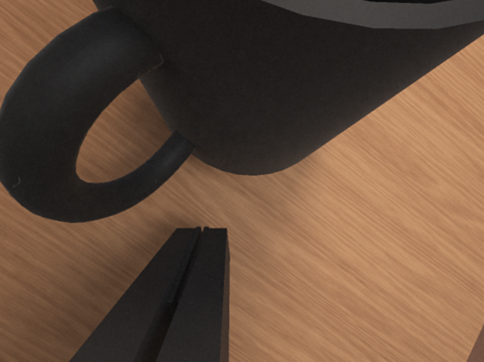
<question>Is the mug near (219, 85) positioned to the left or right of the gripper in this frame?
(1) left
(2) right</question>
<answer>(2)</answer>
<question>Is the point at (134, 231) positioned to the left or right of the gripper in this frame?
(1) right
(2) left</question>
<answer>(2)</answer>
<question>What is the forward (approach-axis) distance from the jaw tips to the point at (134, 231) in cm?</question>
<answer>1.3 centimetres</answer>
